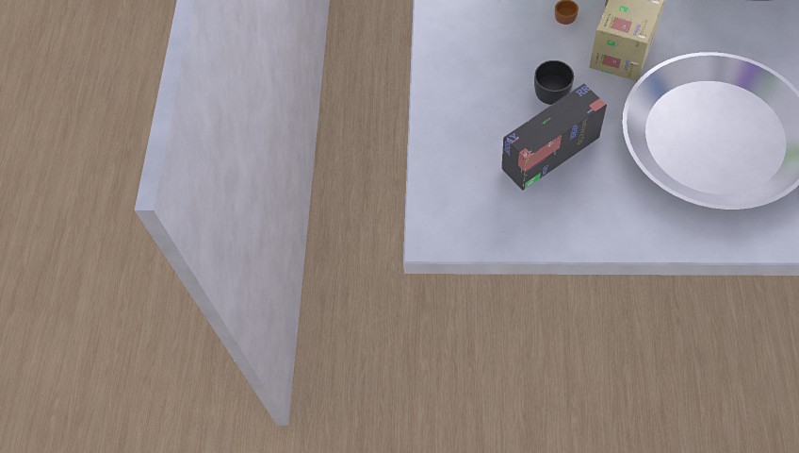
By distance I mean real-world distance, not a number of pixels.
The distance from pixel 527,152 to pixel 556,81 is 16.4 centimeters.
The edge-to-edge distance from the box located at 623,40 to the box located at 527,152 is 7.7 centimeters.
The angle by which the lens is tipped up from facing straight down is 29°.
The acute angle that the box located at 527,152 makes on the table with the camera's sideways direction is 36°.
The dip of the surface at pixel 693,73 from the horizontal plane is 36°.
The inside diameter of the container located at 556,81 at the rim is 4.4 centimeters.
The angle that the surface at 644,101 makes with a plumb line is 54°.
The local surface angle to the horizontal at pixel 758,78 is 36°.
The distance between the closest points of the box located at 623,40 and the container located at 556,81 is 3.6 centimeters.
